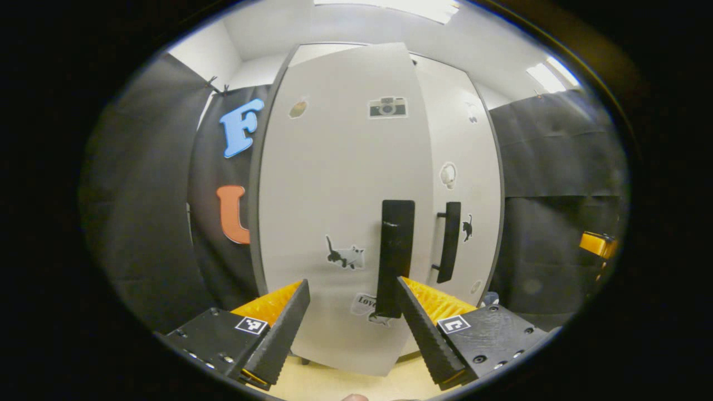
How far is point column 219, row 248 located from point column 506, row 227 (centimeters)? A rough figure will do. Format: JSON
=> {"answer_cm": 135}
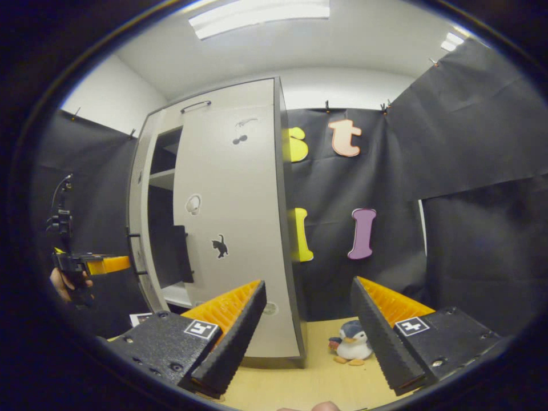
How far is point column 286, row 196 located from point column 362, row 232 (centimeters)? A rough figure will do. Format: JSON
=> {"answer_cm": 68}
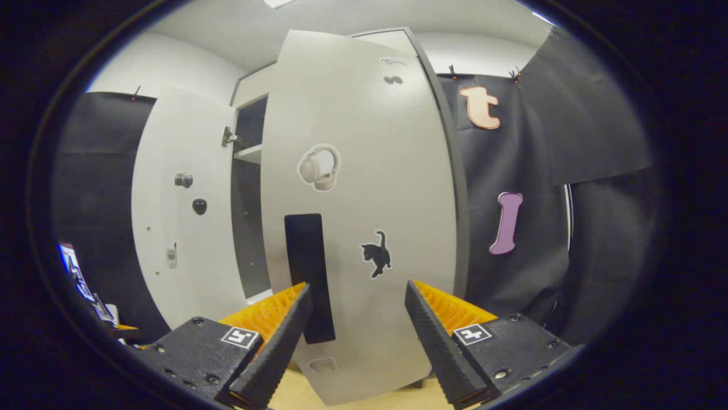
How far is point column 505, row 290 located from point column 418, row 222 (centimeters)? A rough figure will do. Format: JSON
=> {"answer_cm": 93}
